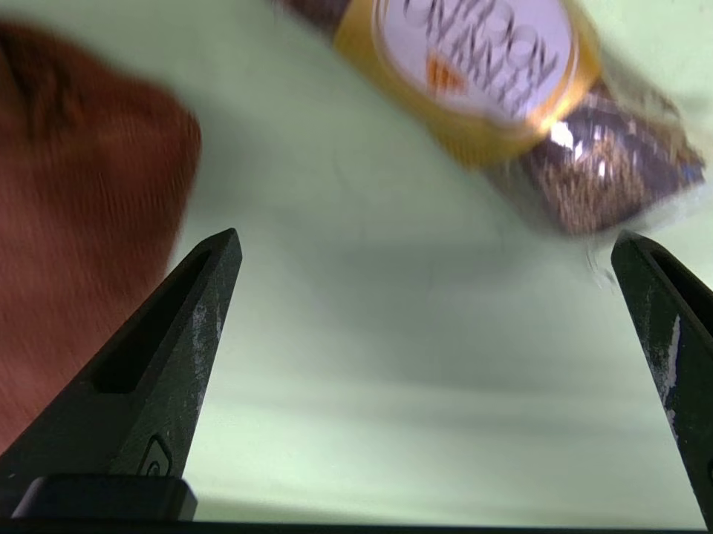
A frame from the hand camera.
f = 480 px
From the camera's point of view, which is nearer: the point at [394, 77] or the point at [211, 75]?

The point at [394, 77].

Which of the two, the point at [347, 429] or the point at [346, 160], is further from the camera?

The point at [347, 429].

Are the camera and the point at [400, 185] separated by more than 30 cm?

No.

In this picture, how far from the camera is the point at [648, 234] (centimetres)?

Approx. 12.7 cm.

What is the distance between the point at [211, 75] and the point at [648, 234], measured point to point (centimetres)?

Approx. 12.7 cm.

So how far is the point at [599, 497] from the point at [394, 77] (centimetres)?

Approx. 17.0 cm.

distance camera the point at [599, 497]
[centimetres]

Approx. 17.4 cm.

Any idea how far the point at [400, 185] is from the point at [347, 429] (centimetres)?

Approx. 9.9 cm.

